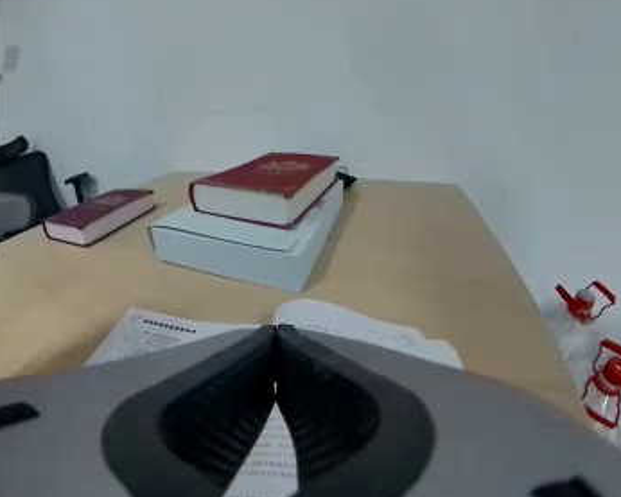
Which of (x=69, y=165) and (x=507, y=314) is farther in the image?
(x=69, y=165)

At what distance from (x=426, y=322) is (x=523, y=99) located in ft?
2.161

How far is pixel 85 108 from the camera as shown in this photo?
902 mm

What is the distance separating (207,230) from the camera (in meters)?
0.346

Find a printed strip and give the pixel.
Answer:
(253,490)

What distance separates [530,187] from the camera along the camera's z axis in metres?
0.645

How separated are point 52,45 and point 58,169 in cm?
71.2

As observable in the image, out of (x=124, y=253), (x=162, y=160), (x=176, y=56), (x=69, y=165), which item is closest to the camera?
(x=124, y=253)

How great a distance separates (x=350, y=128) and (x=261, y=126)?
277 millimetres

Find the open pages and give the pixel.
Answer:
(166, 336)

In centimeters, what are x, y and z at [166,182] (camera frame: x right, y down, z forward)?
(-48.1, -21.0, 80.7)

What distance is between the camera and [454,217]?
1.693 feet

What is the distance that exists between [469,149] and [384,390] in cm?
76.4

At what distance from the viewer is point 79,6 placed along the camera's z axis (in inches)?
25.39

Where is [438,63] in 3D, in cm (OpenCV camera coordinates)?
(33.8, -44.6, 55.6)

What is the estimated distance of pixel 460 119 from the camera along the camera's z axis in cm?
61.2

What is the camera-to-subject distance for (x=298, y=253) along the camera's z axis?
1.031ft

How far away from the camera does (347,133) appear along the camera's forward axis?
0.710 meters

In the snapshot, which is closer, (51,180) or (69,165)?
(69,165)
